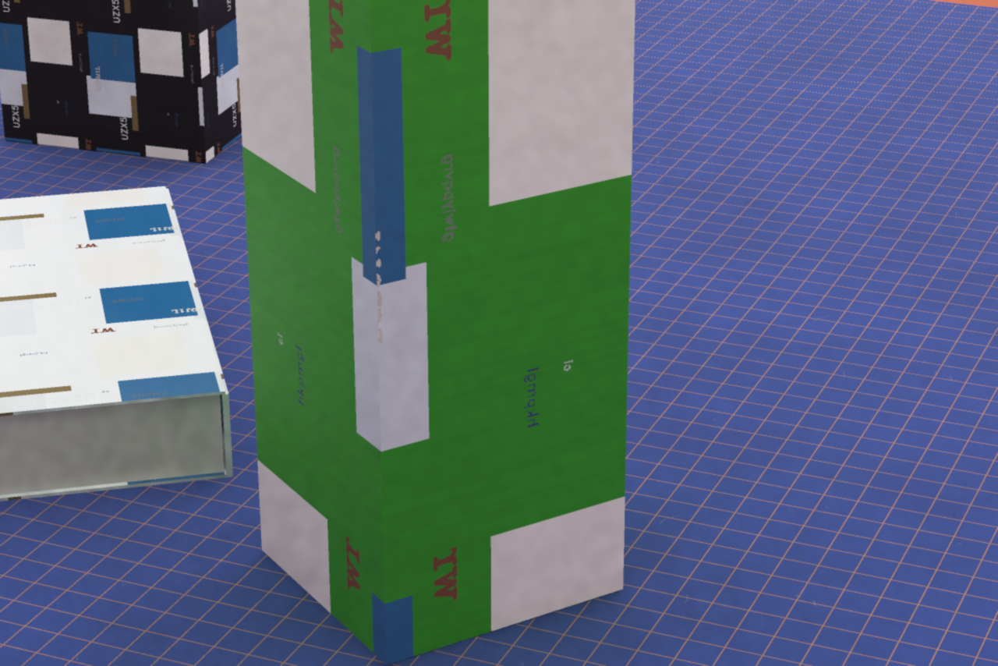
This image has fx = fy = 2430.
- Please identify which of pixel (667, 510) and pixel (169, 249) is nearest the camera.
- pixel (667, 510)
- For the log: distance between pixel (107, 244) and pixel (557, 533)?
- about 25.2 cm
- Is pixel (557, 533) at less than 30 cm from the camera? Write 1 for yes and 0 for no.
- 0
- How far away from the viewer does pixel (479, 575) sit?
- about 65.3 cm
